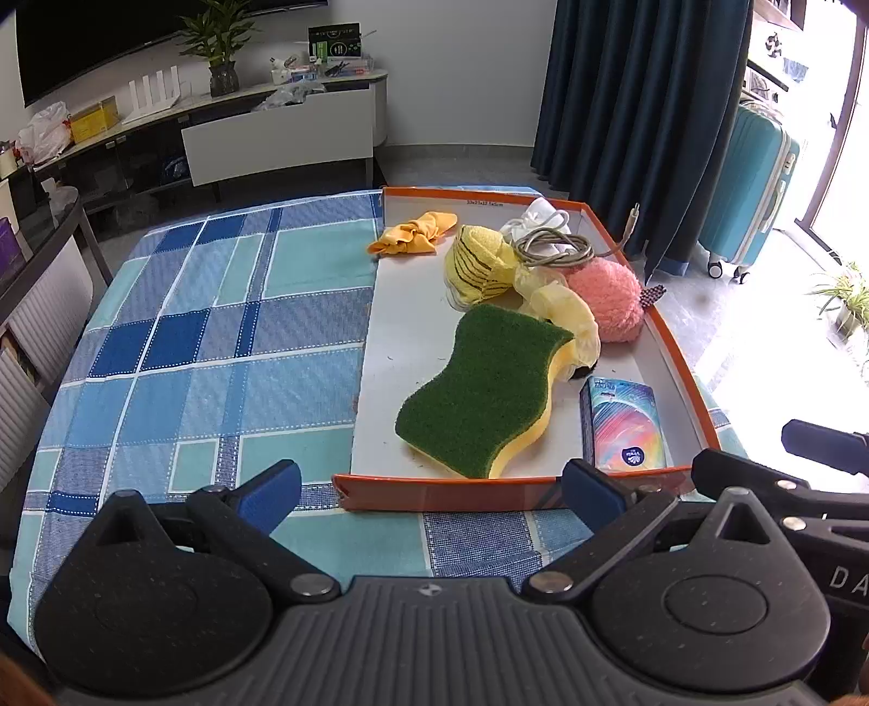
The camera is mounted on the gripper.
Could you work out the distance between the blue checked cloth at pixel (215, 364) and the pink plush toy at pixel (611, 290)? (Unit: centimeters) Estimated: 31.2 cm.
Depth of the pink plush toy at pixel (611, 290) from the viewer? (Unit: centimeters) About 28.1 cm from the camera.
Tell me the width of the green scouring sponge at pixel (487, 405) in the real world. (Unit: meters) About 0.069 m across.
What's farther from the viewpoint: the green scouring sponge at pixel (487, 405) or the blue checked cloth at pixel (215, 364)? The blue checked cloth lies farther out.
